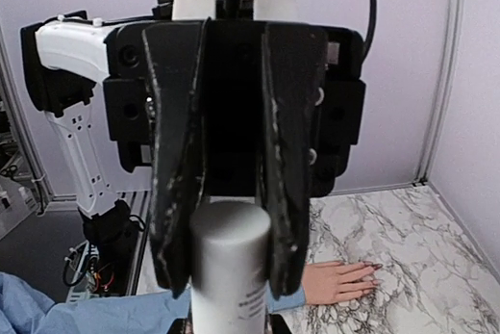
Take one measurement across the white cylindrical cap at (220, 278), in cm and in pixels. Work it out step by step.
Real size ~ 1.4 cm
Endpoints: (192, 278), (265, 278)
Size in the image = 265 - 192 = 73 px
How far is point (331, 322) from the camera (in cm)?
47.9
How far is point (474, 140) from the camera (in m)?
0.593
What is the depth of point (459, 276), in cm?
50.7
